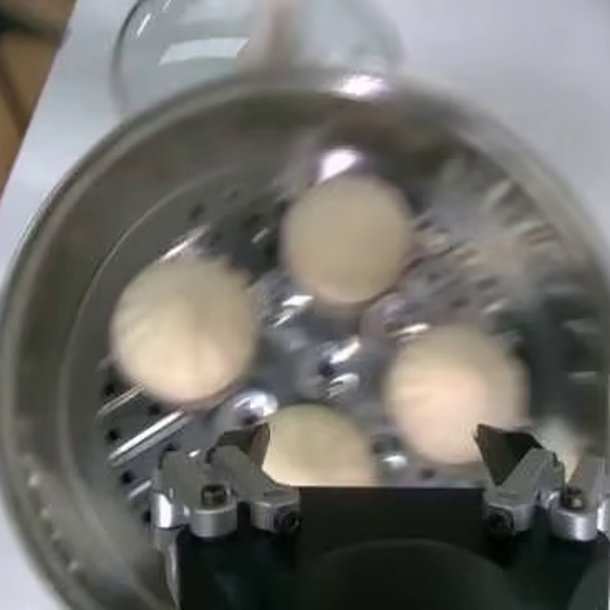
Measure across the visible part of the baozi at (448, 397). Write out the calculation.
True span ≈ 6.8 cm
Endpoints: (404, 435), (502, 352)
Span in pixels = √((502 - 404)² + (435 - 352)²) = 128 px
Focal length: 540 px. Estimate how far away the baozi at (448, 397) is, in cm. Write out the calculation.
Distance = focal length × true span / span in pixels = 540 × 6.8 / 128 = 28.7 cm
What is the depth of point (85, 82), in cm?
51.1
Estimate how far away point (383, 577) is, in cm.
12.5
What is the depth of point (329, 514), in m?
0.152
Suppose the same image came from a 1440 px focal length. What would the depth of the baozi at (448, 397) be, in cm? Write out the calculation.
Distance = focal length × true span / span in pixels = 1440 × 6.8 / 128 = 76.5 cm
